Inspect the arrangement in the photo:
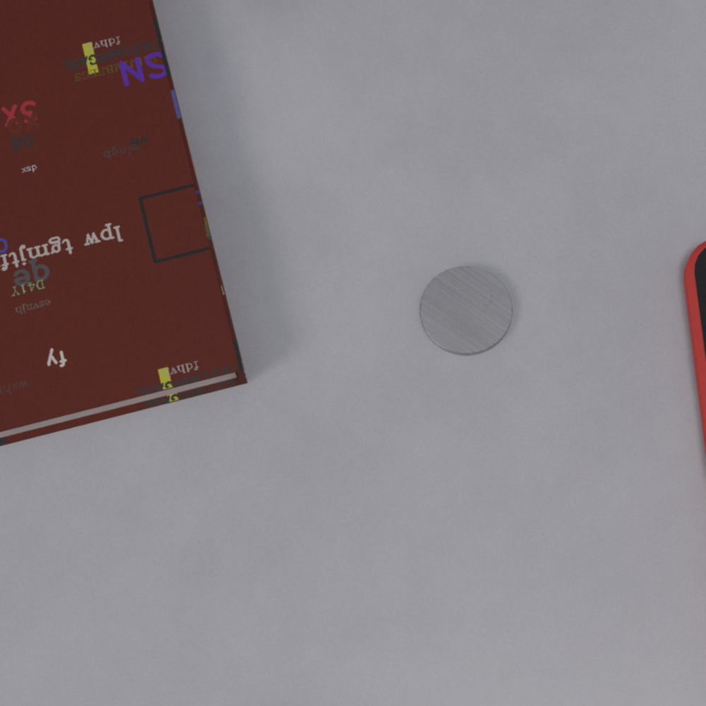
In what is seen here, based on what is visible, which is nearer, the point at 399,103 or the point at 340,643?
the point at 340,643

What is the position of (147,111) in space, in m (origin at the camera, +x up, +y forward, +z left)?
(0.067, 0.487, 0.057)

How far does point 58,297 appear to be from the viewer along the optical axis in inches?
18.58

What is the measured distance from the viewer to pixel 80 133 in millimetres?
486

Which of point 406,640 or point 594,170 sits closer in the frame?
point 406,640

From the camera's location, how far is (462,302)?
18.89 inches

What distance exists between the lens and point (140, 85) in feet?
1.606

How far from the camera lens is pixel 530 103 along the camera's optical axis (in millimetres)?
499

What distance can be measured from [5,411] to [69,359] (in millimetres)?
22

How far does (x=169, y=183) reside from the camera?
0.481 m

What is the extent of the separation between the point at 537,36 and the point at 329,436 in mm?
132

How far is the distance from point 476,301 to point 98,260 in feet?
0.338

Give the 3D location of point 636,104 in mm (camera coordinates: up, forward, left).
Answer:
(70, 497, -80)

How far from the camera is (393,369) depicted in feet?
1.565

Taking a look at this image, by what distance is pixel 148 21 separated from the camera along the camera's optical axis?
1.625 ft

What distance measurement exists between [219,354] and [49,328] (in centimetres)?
4.6
